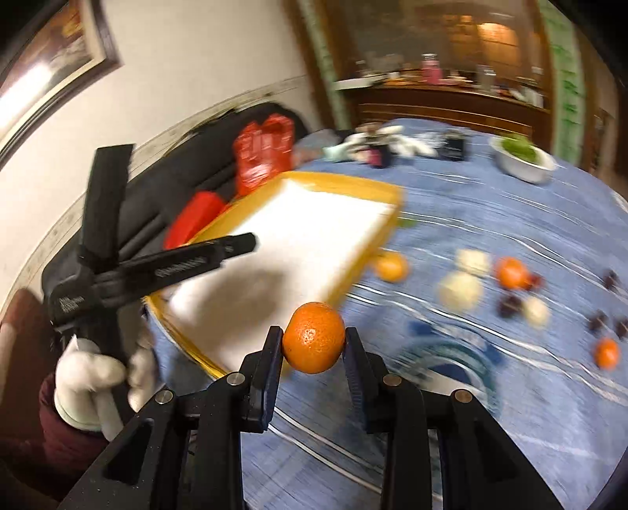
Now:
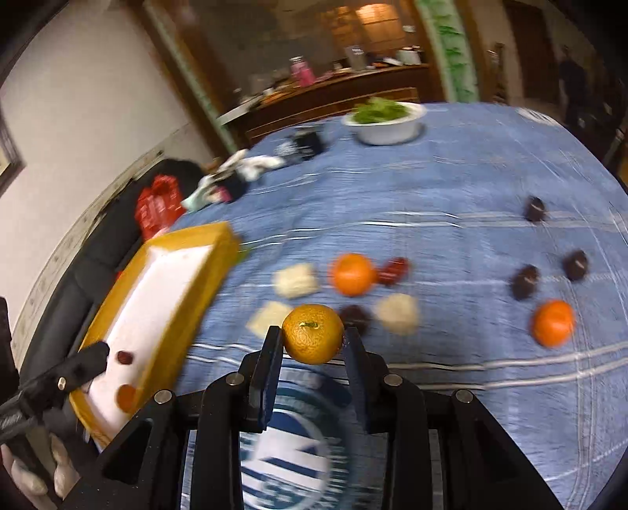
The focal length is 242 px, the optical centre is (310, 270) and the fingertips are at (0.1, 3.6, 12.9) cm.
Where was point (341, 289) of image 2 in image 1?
[501, 281]
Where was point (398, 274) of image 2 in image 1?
[533, 285]
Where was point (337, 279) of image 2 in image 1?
[502, 273]
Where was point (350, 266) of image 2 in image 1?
[513, 267]
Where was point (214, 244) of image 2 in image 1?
[394, 204]
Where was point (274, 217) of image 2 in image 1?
[432, 200]
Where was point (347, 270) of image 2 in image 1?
[511, 268]
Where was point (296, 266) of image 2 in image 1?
[476, 251]
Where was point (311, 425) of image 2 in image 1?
[475, 376]
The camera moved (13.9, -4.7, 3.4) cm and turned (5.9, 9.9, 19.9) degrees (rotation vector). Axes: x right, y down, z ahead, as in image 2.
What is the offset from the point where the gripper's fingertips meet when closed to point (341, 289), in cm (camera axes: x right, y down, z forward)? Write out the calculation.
In image 1: (501, 281)
Lens distortion: too large to triangulate
Estimated depth ≈ 19.0 cm
Right of the camera = (x - centre x) * depth / focal length = (341 - 310) * 19.0 / 242 = 2.4 cm
Down from the camera = (y - centre y) * depth / focal length = (289 - 270) * 19.0 / 242 = 1.5 cm
From the fingertips = (right, down, depth) - fingertips = (2.4, 1.5, 19.0) - (0.1, 3.6, 12.9) = (2.3, -2.1, 6.1) cm
Between the fingers? no
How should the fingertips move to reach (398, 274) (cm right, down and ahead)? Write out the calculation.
In image 1: (533, 285)
Lens distortion: too large to triangulate
Estimated depth ≈ 18.4 cm
Right of the camera ≈ 7.1 cm
Down from the camera ≈ 0.2 cm
From the fingertips = (right, down, depth) - fingertips = (7.1, 0.2, 18.4) - (0.1, 3.6, 12.9) = (7.0, -3.4, 5.5) cm
Between the fingers? no
